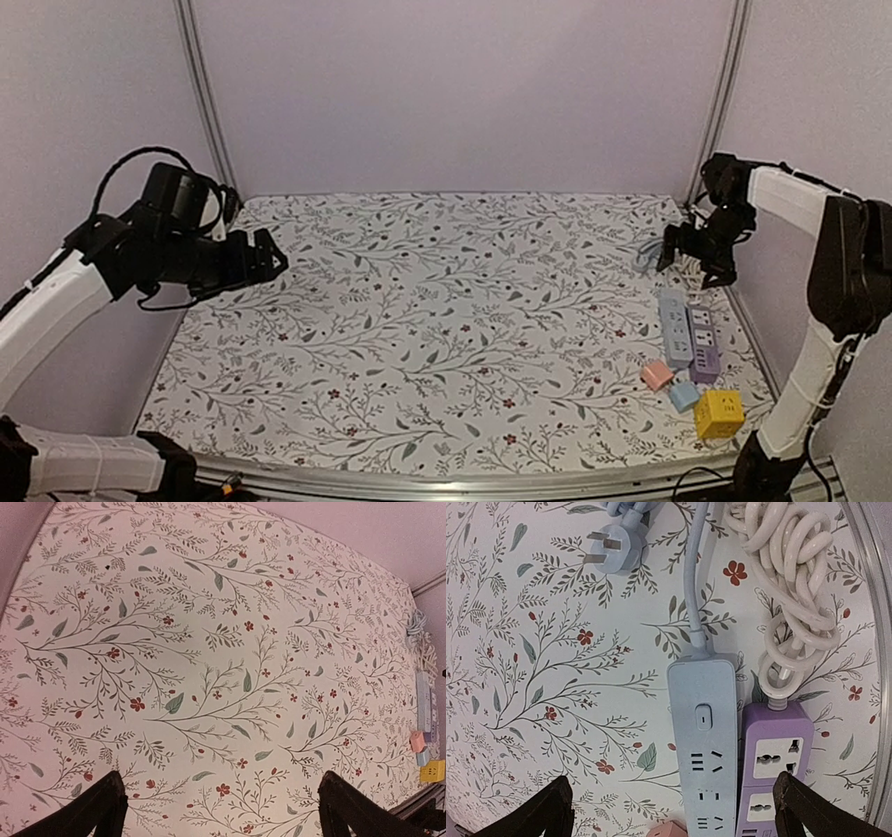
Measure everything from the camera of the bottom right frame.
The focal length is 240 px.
Input: In the end effector's frame, what displacement reaches the pale blue plug at pixel column 610, row 549 (centimeters)? Just the number. Count right and down and forward as positive.
Output: (-4.1, -9.9, +10.2)
Input: Measured only along the gripper's pointing direction, how far away from the fingertips is the metal rail at pixel column 872, row 606 (centimeters)? Just the number.
Output: 7.8
Input: sideways move needed to align with the pale blue power strip at pixel column 704, row 739 (centimeters)? Just the number. Count right as positive.
Output: +2.2
Input: what depth is the pale blue power strip at pixel column 704, row 739 at
Use centimeters. Just the number.
Output: 15.7
Input: Checking alignment with the metal rail at pixel column 872, row 606: does the arm go left or right?
Output: right
Input: Which direction along the image's vertical axis must the gripper shift to point at the metal rail at pixel column 872, row 606?
Output: up
